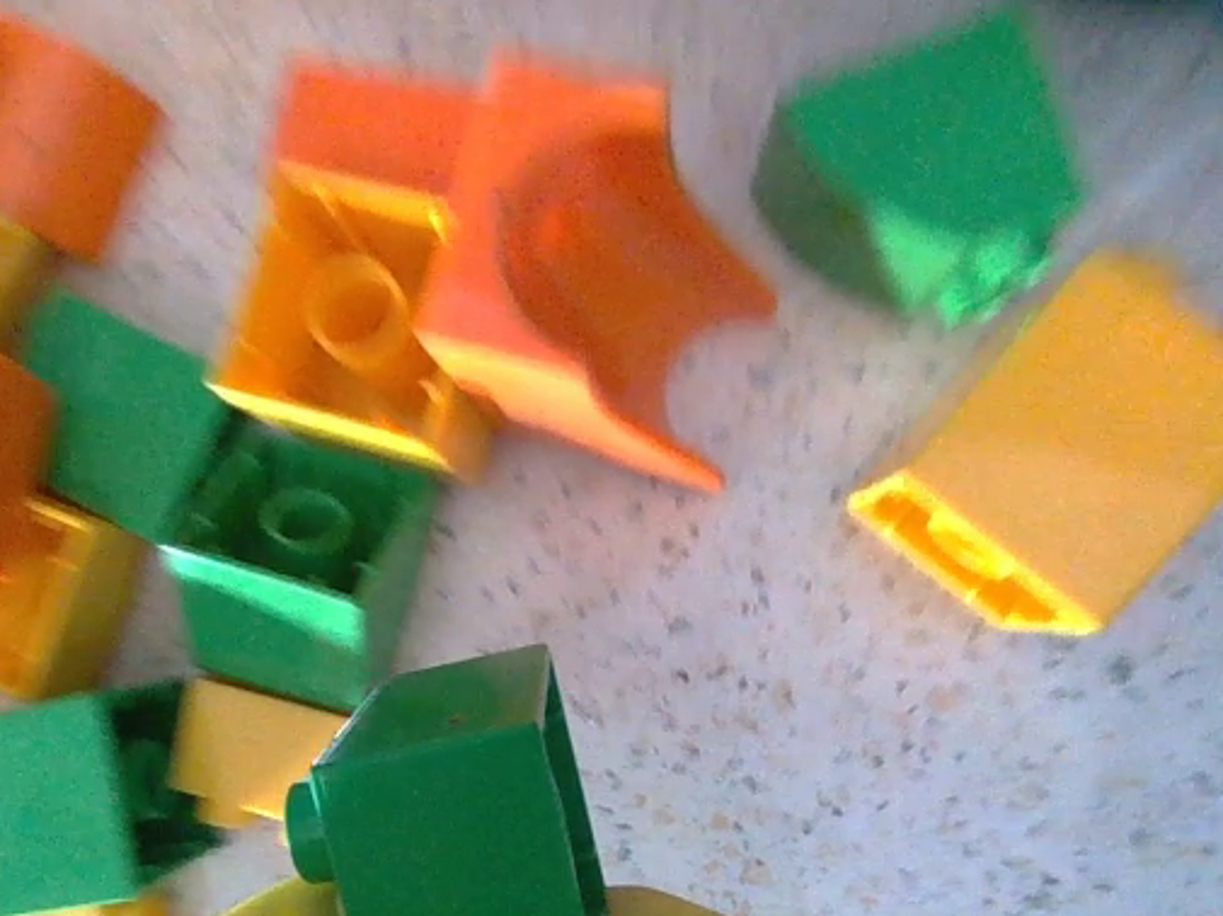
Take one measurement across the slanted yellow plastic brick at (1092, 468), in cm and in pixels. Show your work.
Actual size ≈ 3.2 cm
Edges: (987, 367), (1173, 546)
Size in pixels = √((1173 − 987)² + (546 − 367)²) = 258 px
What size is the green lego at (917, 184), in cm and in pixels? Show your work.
Actual size ≈ 3.9 cm
Edges: (872, 64), (968, 317)
Size in pixels = √((968 − 872)² + (317 − 64)²) = 271 px
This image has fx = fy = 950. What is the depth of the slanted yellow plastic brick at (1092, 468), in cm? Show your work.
Distance from the camera = focal length × actual size ÷ size in pixels = 950 × 3.2 ÷ 258 = 11.8 cm
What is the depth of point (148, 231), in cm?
17.5
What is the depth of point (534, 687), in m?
0.086
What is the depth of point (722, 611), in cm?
15.6
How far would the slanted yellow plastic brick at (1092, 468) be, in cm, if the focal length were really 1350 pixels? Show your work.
Distance from the camera = focal length × actual size ÷ size in pixels = 1350 × 3.2 ÷ 258 = 16.7 cm
